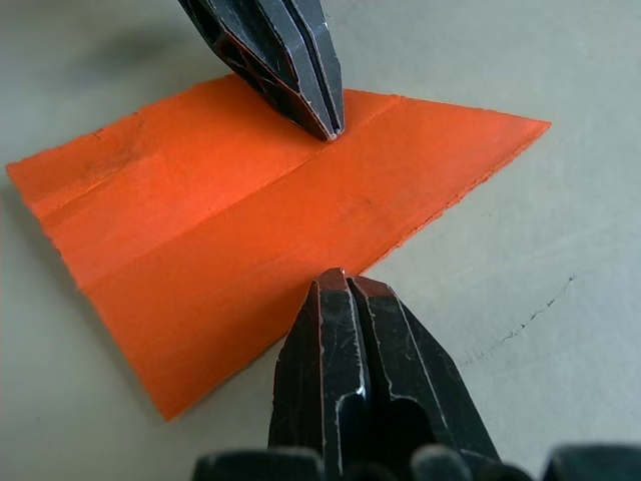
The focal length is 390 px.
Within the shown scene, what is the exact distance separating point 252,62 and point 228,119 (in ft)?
0.079

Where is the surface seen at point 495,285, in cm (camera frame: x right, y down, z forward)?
(4.8, 1.3, 10.8)

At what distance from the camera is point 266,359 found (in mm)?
98

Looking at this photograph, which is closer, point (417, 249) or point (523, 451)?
point (523, 451)

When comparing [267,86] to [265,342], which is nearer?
[265,342]

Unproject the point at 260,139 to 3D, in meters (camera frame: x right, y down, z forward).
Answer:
(-0.020, -0.032, 0.130)

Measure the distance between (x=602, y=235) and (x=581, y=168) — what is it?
0.025m

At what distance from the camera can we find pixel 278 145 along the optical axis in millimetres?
129

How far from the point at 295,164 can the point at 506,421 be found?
0.299 feet

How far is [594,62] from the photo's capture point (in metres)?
0.157

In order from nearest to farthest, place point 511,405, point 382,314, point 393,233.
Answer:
point 382,314 < point 511,405 < point 393,233

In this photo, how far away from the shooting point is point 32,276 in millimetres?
104

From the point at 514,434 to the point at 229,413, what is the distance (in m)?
0.067

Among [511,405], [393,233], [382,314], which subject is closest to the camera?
[382,314]

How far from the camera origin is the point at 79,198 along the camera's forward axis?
11.3 cm

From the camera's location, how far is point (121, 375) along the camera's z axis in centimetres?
9.5

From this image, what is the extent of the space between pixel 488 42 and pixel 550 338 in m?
0.118

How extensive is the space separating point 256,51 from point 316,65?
0.69 inches

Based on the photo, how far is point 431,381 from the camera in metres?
0.061

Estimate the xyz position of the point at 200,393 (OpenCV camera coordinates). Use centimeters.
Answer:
(-2.8, 3.6, 9.1)

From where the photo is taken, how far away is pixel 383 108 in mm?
135

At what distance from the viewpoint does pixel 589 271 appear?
11.1cm
